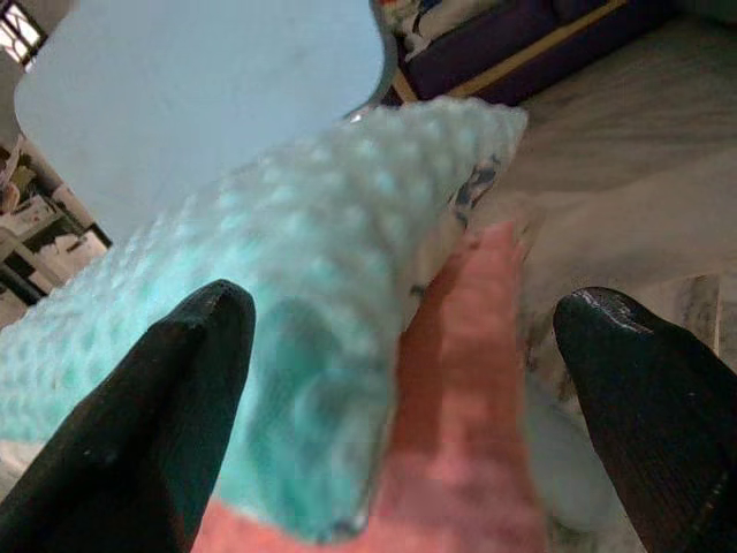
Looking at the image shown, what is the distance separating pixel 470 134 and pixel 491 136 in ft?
0.088

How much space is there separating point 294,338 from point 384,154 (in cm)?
10.4

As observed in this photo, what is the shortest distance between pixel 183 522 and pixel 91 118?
1.614 feet

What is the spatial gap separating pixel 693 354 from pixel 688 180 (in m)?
0.997

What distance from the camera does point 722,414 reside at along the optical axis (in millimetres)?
61

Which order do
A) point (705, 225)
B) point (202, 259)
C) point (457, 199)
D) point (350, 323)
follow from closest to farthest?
point (350, 323) < point (202, 259) < point (457, 199) < point (705, 225)

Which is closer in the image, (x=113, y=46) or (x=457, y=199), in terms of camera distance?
(x=457, y=199)

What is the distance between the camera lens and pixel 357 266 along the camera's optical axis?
147mm

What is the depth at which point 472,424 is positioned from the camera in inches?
6.57

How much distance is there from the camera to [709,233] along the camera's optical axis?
77.9 cm

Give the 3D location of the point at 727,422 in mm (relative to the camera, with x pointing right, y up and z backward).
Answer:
(47, -20, -61)

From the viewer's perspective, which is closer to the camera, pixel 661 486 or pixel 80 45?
pixel 661 486

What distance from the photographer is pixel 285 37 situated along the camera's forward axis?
0.359 m

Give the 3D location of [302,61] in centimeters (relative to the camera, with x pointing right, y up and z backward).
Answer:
(-4.9, 16.0, -36.1)

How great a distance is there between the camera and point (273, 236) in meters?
0.156

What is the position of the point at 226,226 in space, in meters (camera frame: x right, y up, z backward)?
(-0.052, 0.016, -0.174)

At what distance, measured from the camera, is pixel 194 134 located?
424mm

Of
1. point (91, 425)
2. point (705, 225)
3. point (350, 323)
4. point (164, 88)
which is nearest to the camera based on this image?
point (91, 425)

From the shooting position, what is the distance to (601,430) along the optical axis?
0.287ft

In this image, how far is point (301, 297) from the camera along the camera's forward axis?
0.430 ft

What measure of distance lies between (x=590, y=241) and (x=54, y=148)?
2.809ft
